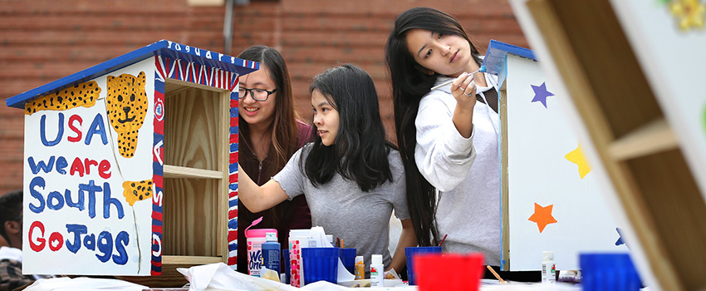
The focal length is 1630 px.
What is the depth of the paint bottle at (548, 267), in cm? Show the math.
Endpoints: (549, 251), (548, 283)
Physical size ≈ 9.0 cm
Size in the image = √((549 - 548)² + (283 - 251)²) = 32 px
Depth = focal length × physical size / size in the image = 1630 × 9.0 / 32 = 458.4 cm
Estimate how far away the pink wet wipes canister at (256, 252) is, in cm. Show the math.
Endpoints: (258, 228), (258, 276)
Physical size ≈ 13.6 cm
Size in the image = 276 - 228 = 48 px
Depth = focal length × physical size / size in the image = 1630 × 13.6 / 48 = 461.8 cm
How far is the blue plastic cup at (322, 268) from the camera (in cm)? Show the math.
Endpoints: (301, 256), (339, 256)
Physical size ≈ 10.4 cm
Size in the image = 339 - 301 = 38 px
Depth = focal length × physical size / size in the image = 1630 × 10.4 / 38 = 446.1 cm
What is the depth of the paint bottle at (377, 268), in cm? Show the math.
Endpoints: (377, 254), (377, 287)
Physical size ≈ 9.0 cm
Size in the image = 287 - 254 = 33 px
Depth = focal length × physical size / size in the image = 1630 × 9.0 / 33 = 444.5 cm
